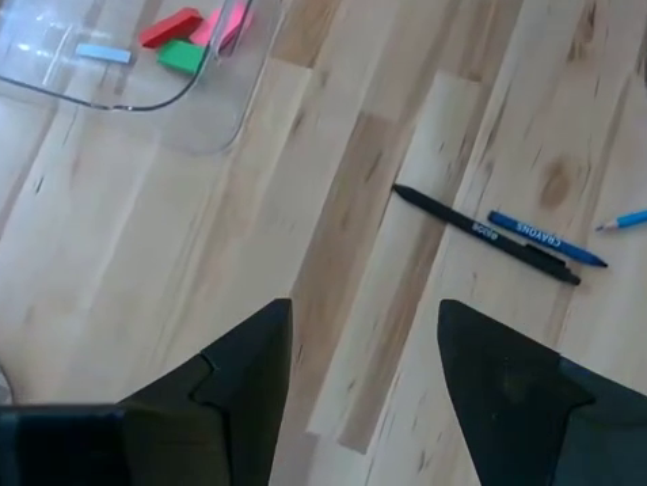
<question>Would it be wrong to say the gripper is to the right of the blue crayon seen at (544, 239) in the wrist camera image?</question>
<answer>Yes</answer>
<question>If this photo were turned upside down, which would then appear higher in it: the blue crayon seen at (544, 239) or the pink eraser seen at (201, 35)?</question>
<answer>The blue crayon</answer>
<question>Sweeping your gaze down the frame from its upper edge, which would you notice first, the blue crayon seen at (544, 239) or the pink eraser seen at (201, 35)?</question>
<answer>The pink eraser</answer>
